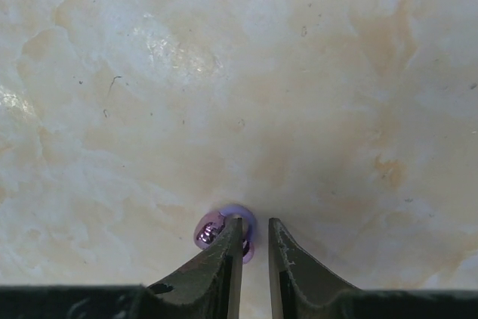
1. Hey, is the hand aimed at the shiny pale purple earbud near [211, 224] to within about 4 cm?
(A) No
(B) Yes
(B) Yes
